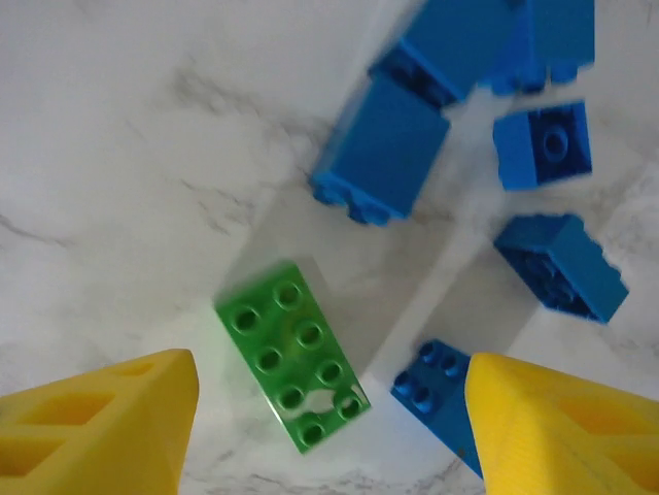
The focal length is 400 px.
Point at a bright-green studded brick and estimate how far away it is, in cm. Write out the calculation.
Position in the image: (291, 356)
Opposite edges: (251, 280), (337, 429)
Span in pixels = sqrt((337 - 251)**2 + (429 - 280)**2) = 172 px
Physical span ~ 6.2 cm
Depth = focal length * physical span / span in pixels = 400 * 6.2 / 172 = 14.4 cm
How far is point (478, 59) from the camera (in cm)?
14.2
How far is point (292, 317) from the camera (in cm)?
13.9
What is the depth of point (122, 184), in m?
0.14
